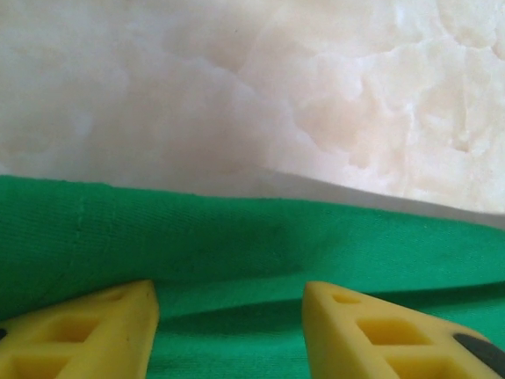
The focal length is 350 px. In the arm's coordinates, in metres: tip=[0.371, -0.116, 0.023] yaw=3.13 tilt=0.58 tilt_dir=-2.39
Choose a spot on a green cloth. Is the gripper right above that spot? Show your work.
Green cloth: at (229, 262)
Spot straight below the gripper: (217, 287)
Error right in the picture ≈ 0.003 m
Error up in the picture ≈ 0.007 m
Picture right, in the arm's axes = (cos(yaw), sin(yaw)) = (cos(3.13), sin(3.13)) = (-1.000, 0.012)
Picture up, in the arm's axes = (-sin(yaw), cos(yaw)) = (-0.012, -1.000)
Move = error right × picture right + error up × picture up = 0.003 × (-1.000, 0.012) + 0.007 × (-0.012, -1.000) = (-0.003, -0.007) m
New position = tip + move = (0.371, -0.116) + (-0.003, -0.007) = (0.368, -0.123) m
Length of the move = √((-0.003)² + (-0.007)²) = 0.008 m
Lined up (within 0.02 m)? 0.008 < 0.02, so yes
